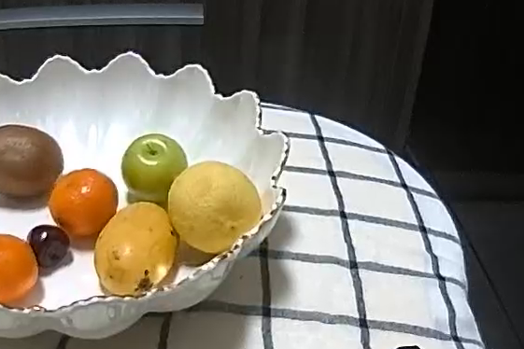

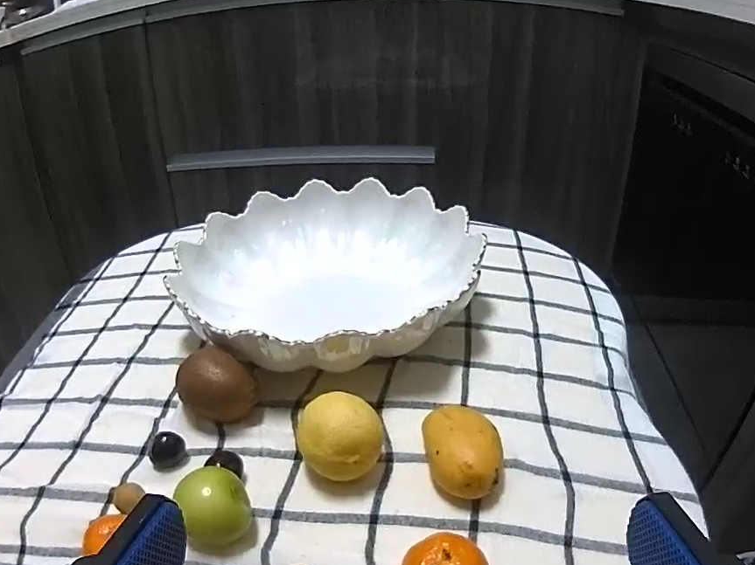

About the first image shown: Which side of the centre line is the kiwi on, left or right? left
